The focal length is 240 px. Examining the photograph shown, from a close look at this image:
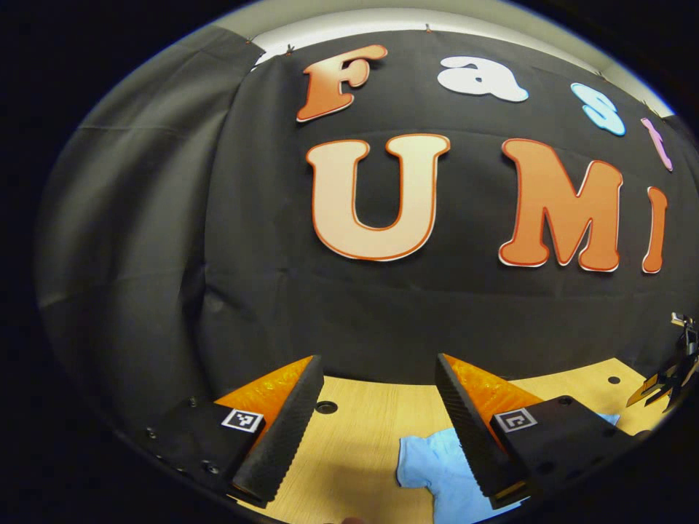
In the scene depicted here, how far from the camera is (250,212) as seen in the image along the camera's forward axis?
566 mm

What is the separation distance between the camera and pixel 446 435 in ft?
1.030

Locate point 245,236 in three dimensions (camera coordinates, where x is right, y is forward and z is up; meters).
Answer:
(-0.274, 0.562, 0.074)

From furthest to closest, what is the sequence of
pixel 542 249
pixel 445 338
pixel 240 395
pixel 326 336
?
1. pixel 326 336
2. pixel 445 338
3. pixel 542 249
4. pixel 240 395

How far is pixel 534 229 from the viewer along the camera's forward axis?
368 mm

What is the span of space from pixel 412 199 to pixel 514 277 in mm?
291

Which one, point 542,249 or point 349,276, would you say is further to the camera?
point 349,276

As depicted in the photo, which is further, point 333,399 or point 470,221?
point 333,399

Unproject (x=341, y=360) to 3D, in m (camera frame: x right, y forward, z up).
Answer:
(-0.030, 0.590, -0.307)

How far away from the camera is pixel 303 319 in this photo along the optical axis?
61.1 centimetres

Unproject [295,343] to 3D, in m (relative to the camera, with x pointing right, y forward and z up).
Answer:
(-0.165, 0.634, -0.266)

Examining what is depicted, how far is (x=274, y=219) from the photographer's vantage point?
1.991 ft

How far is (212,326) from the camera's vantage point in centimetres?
52.5

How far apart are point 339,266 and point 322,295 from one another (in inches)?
4.03

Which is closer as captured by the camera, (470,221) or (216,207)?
(470,221)

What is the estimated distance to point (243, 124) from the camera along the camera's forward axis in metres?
0.512

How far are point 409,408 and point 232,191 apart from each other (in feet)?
2.475

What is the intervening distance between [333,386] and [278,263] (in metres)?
0.424

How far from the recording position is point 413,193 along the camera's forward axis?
0.463m

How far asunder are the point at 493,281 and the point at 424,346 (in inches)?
9.27

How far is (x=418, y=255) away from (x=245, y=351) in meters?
0.543

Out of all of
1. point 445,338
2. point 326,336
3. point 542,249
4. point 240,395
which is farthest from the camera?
point 326,336

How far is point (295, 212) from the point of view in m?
0.592
